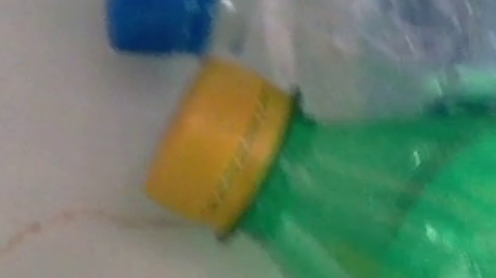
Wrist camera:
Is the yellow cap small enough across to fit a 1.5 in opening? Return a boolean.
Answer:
true
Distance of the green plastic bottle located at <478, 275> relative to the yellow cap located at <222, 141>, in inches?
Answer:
1.9 in
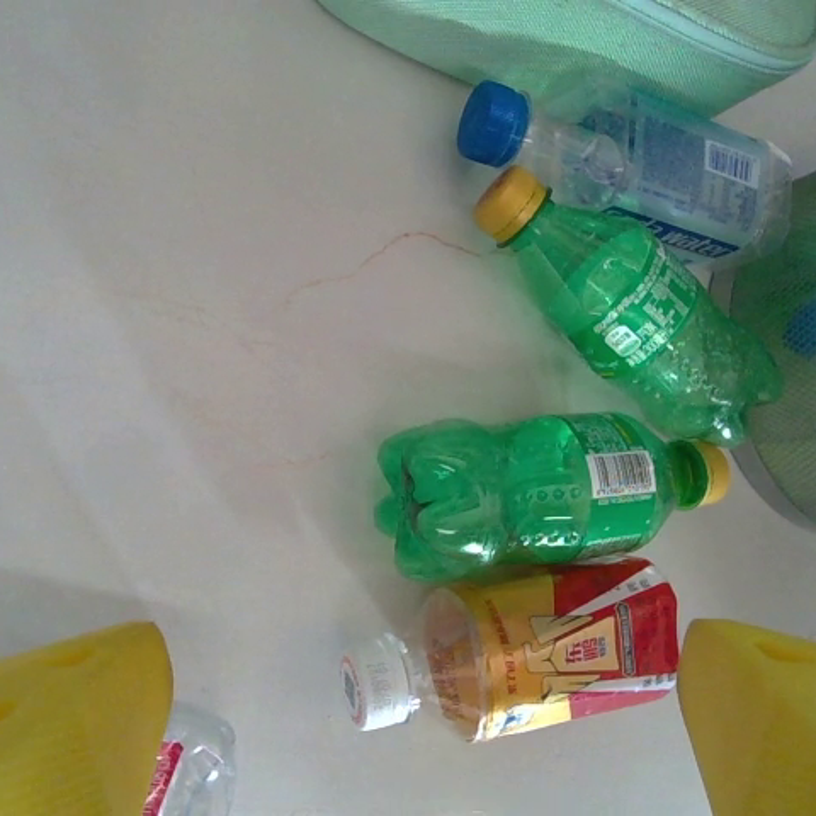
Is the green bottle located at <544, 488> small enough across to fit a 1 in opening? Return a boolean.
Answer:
false
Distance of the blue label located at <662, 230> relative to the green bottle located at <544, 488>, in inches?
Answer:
5.5 in
